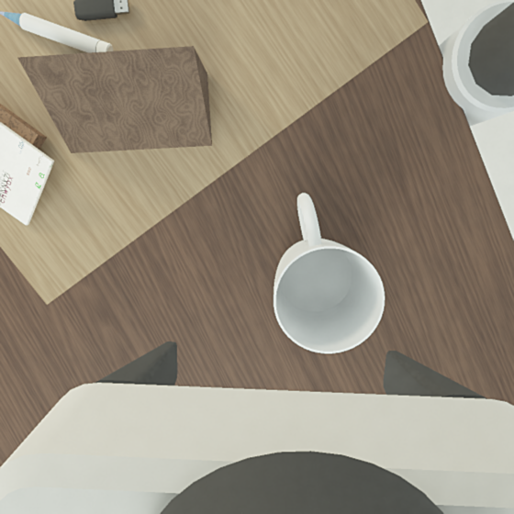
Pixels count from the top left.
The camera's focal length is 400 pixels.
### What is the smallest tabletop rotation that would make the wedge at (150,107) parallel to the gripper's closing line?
~5°

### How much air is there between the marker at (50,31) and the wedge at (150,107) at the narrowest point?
~0.015 m

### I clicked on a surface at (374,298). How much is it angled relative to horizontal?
~89°

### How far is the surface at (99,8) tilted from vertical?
~88°

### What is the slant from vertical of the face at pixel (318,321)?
~3°

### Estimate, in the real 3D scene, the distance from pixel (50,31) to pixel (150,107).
~0.115 m

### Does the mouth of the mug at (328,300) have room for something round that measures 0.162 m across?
nope

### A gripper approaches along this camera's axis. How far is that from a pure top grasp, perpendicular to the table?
~9°

